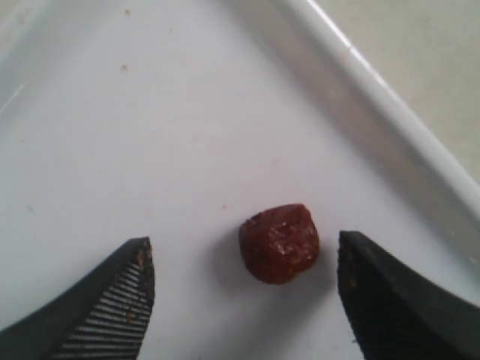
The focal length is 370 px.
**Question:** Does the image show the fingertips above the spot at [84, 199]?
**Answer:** no

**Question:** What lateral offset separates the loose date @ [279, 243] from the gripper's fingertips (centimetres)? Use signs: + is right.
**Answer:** 1.1

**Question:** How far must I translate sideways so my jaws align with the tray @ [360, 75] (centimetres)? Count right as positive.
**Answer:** 3.6

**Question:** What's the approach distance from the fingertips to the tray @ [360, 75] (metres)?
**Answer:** 0.017

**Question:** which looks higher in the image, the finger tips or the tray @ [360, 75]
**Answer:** the tray @ [360, 75]

